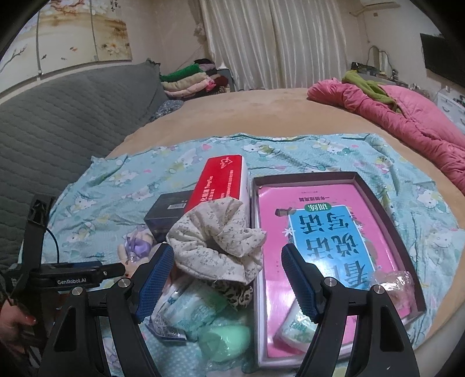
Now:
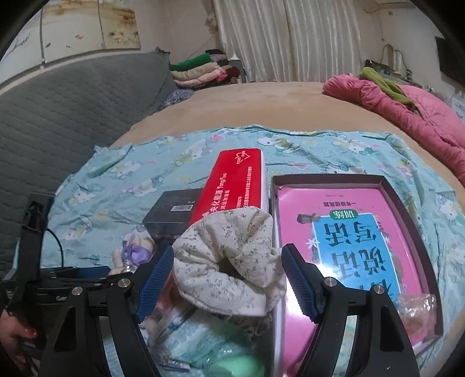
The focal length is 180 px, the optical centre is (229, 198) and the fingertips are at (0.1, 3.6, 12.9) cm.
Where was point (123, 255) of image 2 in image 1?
[128, 248]
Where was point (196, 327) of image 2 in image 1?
[190, 296]
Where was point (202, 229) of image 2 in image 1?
[193, 215]
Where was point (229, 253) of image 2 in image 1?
[213, 231]
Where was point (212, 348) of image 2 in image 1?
[204, 319]
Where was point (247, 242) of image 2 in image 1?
[227, 224]
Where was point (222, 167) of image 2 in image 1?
[209, 171]
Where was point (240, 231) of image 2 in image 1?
[220, 214]
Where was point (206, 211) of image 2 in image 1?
[196, 205]
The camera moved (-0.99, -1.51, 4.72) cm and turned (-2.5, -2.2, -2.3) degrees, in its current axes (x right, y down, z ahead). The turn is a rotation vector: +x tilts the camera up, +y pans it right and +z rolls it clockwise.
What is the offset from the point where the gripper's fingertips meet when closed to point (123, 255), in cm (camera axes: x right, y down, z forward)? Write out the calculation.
Same point in image 1: (128, 248)
Lens distortion: too large to triangulate
Estimated depth ≈ 20.2 cm
Right of the camera ≈ -14.1 cm
Down from the camera ≈ 7.6 cm
From the fingertips = (right, down, depth) - fingertips = (-14.1, 7.6, 20.2) - (0.1, 3.6, 12.9) = (-14.2, 4.0, 7.3) cm
Is that point where the fingertips would close? no
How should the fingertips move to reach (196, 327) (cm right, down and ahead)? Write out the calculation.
Same point in image 1: (190, 296)
Lens distortion: too large to triangulate
Estimated depth ≈ 11.9 cm
Right of the camera ≈ -2.7 cm
Down from the camera ≈ 10.7 cm
From the fingertips = (right, down, depth) - fingertips = (-2.7, 10.7, 11.9) - (0.1, 3.6, 12.9) = (-2.8, 7.1, -1.0) cm
Is that point where the fingertips would close? no
